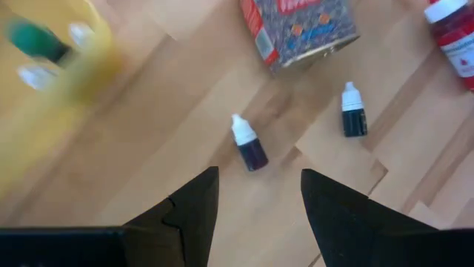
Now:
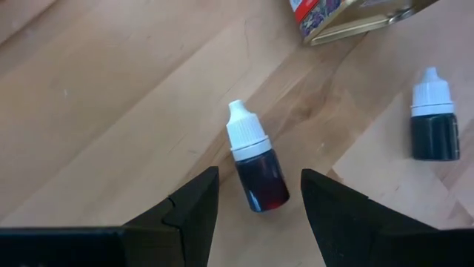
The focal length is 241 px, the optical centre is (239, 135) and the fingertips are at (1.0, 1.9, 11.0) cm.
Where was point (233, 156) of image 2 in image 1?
[236, 143]
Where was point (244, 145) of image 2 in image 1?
[242, 137]
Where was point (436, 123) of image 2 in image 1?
[354, 115]
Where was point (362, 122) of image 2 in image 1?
[312, 116]
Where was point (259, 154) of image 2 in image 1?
[250, 141]
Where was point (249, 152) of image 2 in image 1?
[244, 140]
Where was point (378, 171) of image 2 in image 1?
[324, 145]
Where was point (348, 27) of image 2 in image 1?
[298, 63]
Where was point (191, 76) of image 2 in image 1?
[210, 103]
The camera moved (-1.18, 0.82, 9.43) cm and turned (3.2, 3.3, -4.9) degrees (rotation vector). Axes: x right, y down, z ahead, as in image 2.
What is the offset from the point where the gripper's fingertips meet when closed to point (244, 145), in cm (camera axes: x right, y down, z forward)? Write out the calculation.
Match in image 1: (242, 137)
Lens distortion: small
With the camera's turn undone = (242, 137) rotated by (-3.2, -3.3, 4.9) degrees = (227, 150)
Shift in x = 227 − 244 = -17 px
Pixels from centre = 227 − 239 = -12 px
Depth = (focal length × move right − pixels from centre × move ahead) / shift = (241 × (-1.18) − (-12) × 9.43) / (-17) = (-284.38 − (-113.16)) / (-17) = -171.22 / (-17) = 10.1 cm
Right of the camera = (x − centre x) × depth / focal length = (244 − 239) × 10.1 / 241 = 0.2 cm
Down from the camera = (y − centre y) × depth / focal length = (145 − 135) × 10.1 / 241 = 0.4 cm
From the fingertips = (right, down, depth) − fingertips = (0.2, 0.4, 10.1) − (1.0, 1.9, 11.0) = (-0.8, -1.5, -0.9) cm
Is that point where the fingertips would close? maybe
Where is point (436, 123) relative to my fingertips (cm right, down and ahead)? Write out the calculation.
Match in image 1: (354, 115)
Lens distortion: small
With the camera's turn undone = (354, 115) rotated by (-3.2, -3.3, 4.9) degrees = (338, 138)
Shift in x = 338 − 436 = -98 px
Pixels from centre = 338 − 239 = 99 px
Depth = (focal length × move right − pixels from centre × move ahead) / shift = (241 × (-1.18) − 99 × 9.43) / (-98) = (-284.38 − 933.57) / (-98) = -1217.95 / (-98) = 12.4 cm
Right of the camera ≈ 10.3 cm
Down from the camera ≈ -0.6 cm
From the fingertips = (right, down, depth) − fingertips = (10.3, -0.6, 12.4) − (1.0, 1.9, 11.0) = (9.3, -2.5, 1.4) cm
Is that point where the fingertips would close? no
